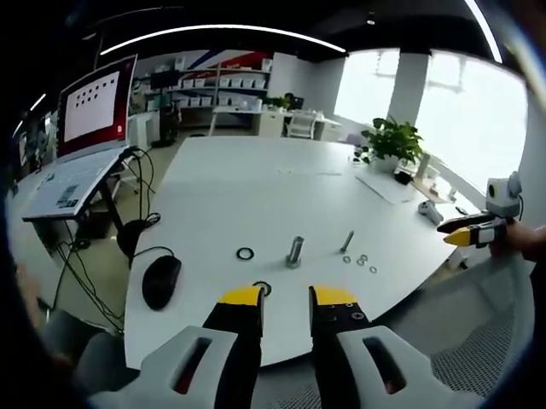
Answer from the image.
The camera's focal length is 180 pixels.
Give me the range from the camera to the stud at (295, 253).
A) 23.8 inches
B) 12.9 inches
B
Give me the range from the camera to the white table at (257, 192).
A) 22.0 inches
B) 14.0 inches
A
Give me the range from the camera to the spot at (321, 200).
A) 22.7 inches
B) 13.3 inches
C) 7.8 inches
A
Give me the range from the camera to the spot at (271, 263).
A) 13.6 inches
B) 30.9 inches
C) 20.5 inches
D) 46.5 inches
A
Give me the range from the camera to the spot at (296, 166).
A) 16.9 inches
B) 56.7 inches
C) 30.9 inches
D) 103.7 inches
C
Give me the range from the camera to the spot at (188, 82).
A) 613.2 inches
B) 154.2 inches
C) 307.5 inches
B
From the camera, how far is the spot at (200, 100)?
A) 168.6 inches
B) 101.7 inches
A
